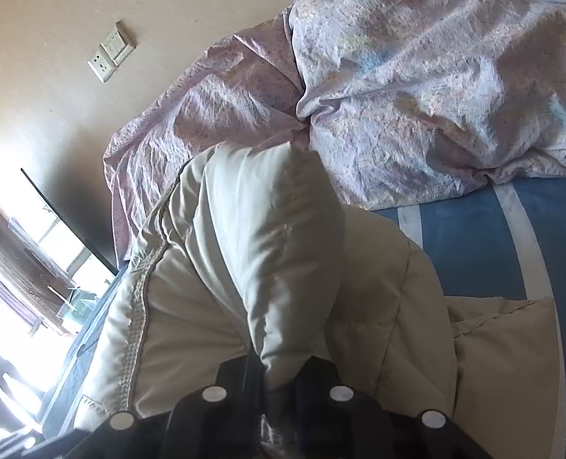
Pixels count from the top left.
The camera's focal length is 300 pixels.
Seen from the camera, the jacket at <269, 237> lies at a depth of 3.5 in.
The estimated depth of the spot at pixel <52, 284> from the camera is 89.8 in.
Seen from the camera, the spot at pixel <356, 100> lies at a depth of 13.7 in.
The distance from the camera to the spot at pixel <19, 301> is 93.7 in.
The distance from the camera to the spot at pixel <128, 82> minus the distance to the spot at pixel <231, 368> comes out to 20.4 in.
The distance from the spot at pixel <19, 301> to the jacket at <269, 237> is 151.9 in.
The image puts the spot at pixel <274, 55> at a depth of 15.4 in.
